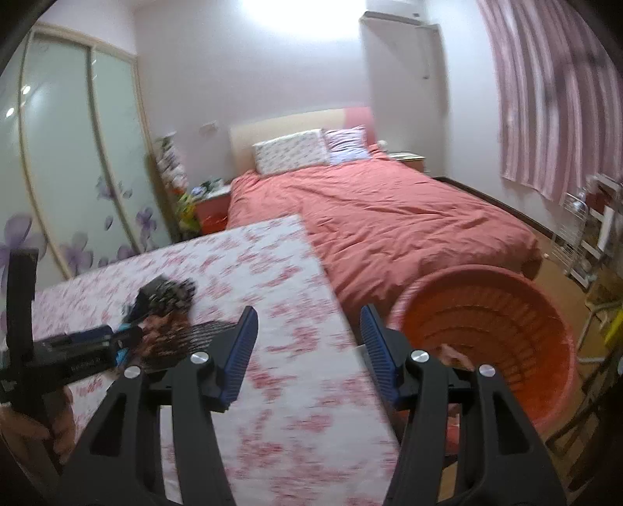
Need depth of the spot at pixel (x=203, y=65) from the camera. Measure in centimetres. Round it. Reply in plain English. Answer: The z-distance from the camera to the spot at pixel (x=203, y=65) is 167 centimetres.
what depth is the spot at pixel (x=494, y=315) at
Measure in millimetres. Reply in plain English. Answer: Seen from the camera, the spot at pixel (x=494, y=315) lies at a depth of 307 millimetres.
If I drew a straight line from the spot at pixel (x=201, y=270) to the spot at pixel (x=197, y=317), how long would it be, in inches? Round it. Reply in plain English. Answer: The straight-line distance between the spot at pixel (x=201, y=270) and the spot at pixel (x=197, y=317) is 5 inches.
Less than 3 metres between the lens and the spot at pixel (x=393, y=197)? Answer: yes
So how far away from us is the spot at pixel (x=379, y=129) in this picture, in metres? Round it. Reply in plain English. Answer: The spot at pixel (x=379, y=129) sits 2.38 metres from the camera.
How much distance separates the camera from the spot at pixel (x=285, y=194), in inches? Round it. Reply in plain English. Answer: The spot at pixel (x=285, y=194) sits 63 inches from the camera.
